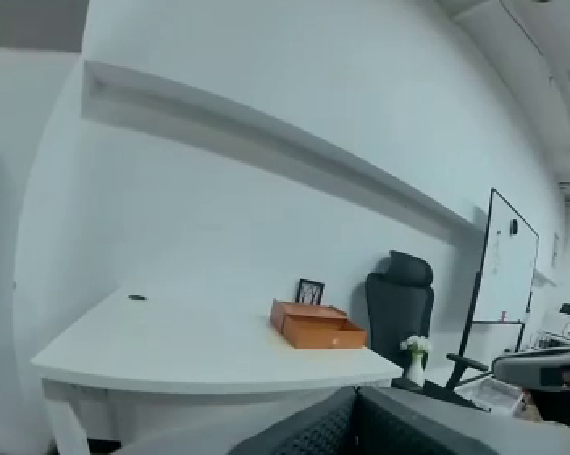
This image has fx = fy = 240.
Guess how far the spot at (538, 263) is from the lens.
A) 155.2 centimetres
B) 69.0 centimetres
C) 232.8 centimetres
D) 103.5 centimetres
C
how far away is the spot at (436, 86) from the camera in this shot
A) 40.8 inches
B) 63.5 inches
B
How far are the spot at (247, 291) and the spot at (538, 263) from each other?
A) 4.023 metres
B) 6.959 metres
A
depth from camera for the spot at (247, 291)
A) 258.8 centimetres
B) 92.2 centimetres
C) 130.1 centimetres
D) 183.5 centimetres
C
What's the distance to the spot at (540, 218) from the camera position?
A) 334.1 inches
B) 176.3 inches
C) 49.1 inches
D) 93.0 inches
D
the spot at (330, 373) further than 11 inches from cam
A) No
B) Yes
B
